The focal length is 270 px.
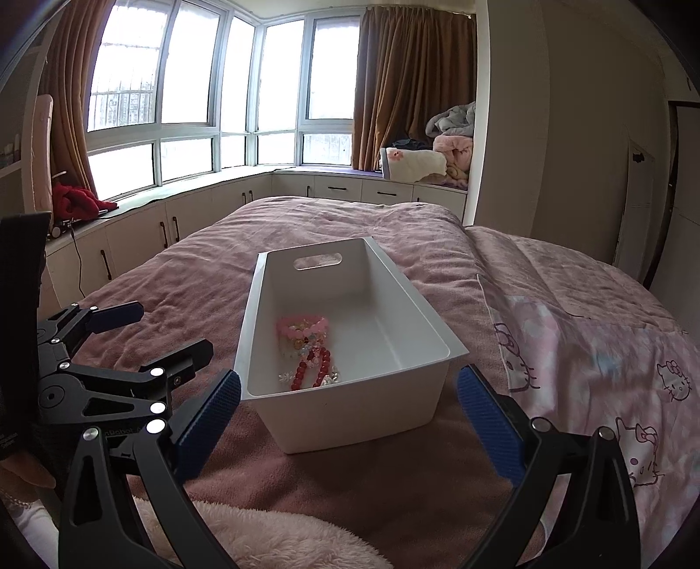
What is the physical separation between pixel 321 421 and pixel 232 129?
2744 millimetres

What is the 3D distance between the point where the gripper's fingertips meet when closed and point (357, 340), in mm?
238

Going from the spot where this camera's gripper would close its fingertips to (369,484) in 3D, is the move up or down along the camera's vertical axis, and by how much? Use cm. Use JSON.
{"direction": "down", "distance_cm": 12.8}

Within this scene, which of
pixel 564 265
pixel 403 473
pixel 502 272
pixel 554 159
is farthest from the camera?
pixel 554 159

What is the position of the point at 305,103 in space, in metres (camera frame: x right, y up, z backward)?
(-0.418, 1.761, -2.060)

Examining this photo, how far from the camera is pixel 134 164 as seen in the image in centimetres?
121.8

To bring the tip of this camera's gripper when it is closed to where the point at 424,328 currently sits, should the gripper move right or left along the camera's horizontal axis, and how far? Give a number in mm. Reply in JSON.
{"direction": "right", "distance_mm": 68}

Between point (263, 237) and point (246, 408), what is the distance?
507 millimetres

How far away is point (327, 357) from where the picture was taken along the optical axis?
1.088 feet

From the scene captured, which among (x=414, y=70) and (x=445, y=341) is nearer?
(x=445, y=341)

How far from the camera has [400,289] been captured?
0.959ft

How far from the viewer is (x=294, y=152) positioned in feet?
7.561

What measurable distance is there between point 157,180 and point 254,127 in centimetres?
129.5

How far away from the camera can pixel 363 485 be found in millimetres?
186

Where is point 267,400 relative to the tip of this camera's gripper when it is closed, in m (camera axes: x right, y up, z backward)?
(-0.058, -0.040, -0.042)

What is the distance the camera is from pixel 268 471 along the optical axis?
199 mm

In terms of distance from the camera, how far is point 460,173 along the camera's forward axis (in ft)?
5.343

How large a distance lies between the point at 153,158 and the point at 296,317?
73.45 inches

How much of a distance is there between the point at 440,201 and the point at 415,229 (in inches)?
47.33

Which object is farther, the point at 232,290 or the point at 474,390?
the point at 232,290

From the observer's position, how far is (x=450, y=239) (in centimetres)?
58.2

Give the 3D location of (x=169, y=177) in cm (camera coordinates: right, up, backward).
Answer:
(-135.3, 85.1, -155.6)

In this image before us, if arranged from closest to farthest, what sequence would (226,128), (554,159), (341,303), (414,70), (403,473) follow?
(403,473) → (341,303) → (554,159) → (414,70) → (226,128)

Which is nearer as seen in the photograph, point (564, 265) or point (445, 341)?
point (445, 341)

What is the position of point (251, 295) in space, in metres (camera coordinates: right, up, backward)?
(-0.112, -0.005, -0.292)

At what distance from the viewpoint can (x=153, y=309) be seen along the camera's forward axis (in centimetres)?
39.6

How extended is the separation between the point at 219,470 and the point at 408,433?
18.8 cm
